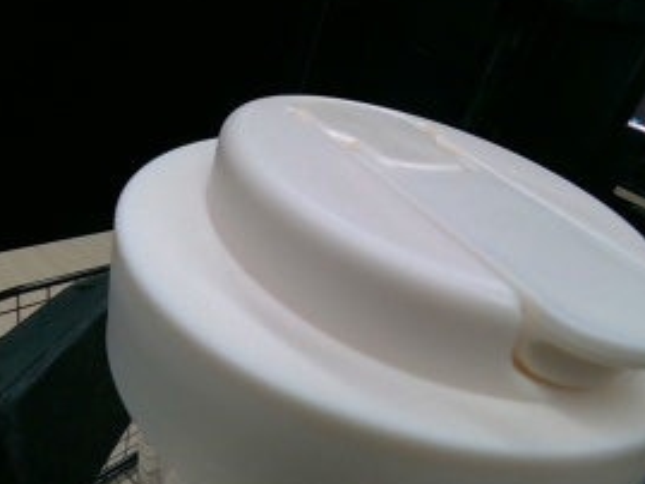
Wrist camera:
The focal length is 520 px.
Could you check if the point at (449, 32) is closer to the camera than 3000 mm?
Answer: Yes
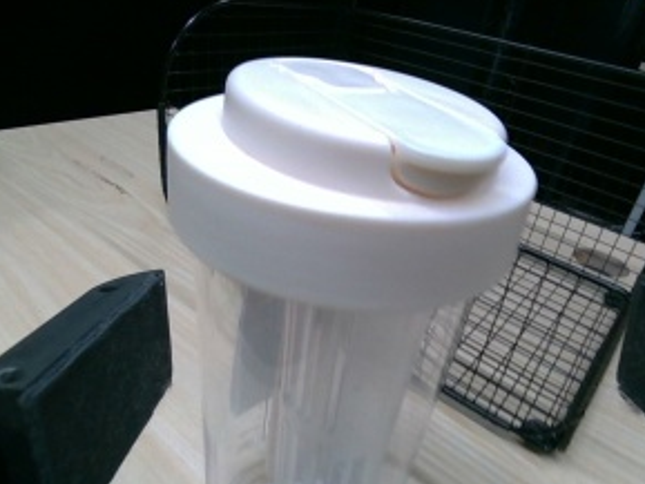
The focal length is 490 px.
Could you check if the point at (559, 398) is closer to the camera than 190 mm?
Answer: No
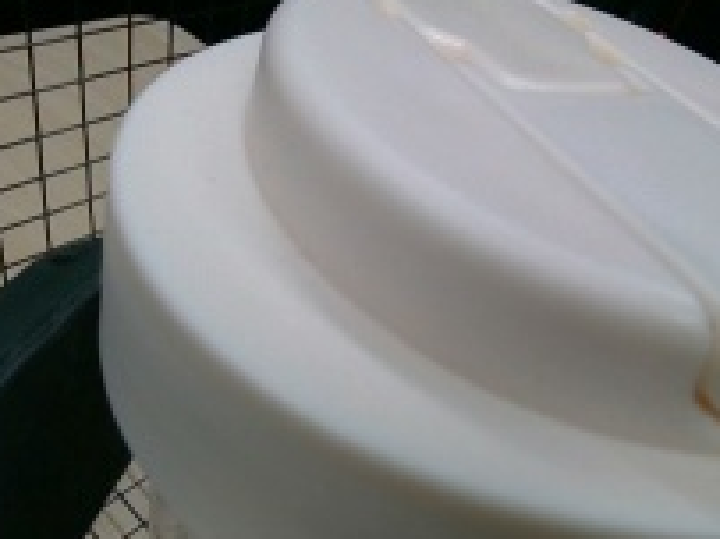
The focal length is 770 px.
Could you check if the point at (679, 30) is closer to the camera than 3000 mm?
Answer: Yes
